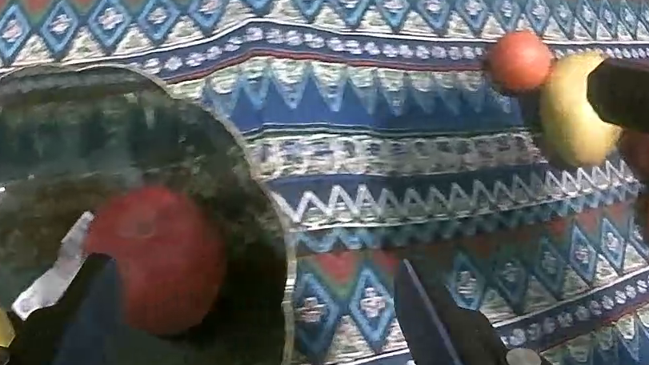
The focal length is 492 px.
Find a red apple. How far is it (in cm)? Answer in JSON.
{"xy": [155, 265], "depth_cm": 20.1}
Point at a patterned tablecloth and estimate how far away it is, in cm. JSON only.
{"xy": [339, 73], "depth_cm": 30.3}
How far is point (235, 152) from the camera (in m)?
0.234
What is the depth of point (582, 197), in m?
0.303
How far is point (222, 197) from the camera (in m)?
0.236
